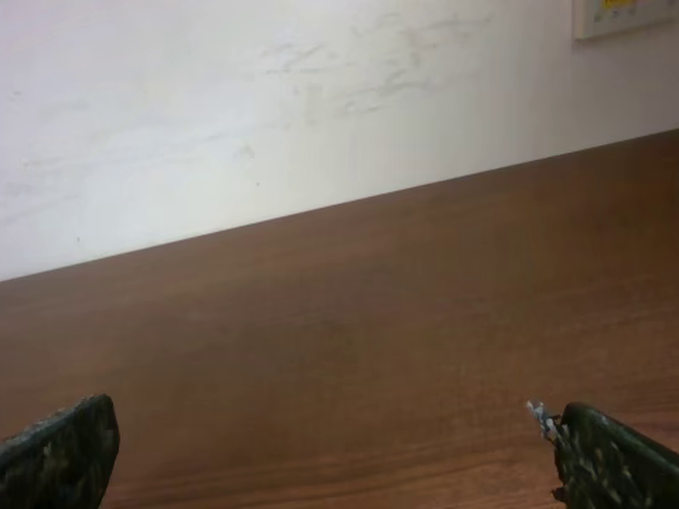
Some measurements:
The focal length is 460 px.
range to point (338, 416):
31.6 cm.
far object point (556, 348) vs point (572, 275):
Point (572, 275).
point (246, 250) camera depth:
57.0 cm.
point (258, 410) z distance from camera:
33.7 cm.
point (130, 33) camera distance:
51.8 cm.
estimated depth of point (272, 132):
58.2 cm.
